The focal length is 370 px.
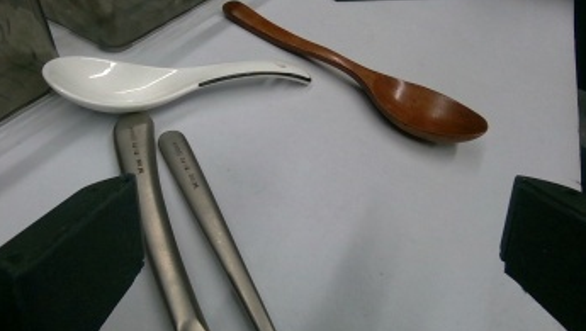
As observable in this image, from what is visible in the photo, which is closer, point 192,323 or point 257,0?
point 192,323

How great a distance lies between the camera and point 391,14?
0.981 feet

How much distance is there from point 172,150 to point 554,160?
0.707ft

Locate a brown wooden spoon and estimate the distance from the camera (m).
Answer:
(413, 104), 0.212 m

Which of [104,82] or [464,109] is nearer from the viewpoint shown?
[104,82]

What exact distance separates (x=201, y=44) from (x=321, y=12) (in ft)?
0.34

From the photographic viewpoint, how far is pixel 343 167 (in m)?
0.19

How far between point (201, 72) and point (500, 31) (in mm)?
261

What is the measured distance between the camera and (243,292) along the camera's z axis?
13.5cm

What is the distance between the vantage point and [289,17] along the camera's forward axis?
10.59 inches

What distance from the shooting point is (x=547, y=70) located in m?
0.28

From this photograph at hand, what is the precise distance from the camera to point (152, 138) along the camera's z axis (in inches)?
6.81

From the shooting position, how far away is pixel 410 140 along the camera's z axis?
207mm

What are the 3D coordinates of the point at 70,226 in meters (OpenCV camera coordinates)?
(-0.037, 0.010, 0.061)

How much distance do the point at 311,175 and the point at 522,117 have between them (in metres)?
0.16

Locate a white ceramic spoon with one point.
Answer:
[140,82]

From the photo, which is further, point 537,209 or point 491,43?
point 491,43

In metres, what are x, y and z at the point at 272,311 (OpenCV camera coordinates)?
(-0.008, 0.054, 0.136)

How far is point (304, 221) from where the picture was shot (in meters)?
0.16
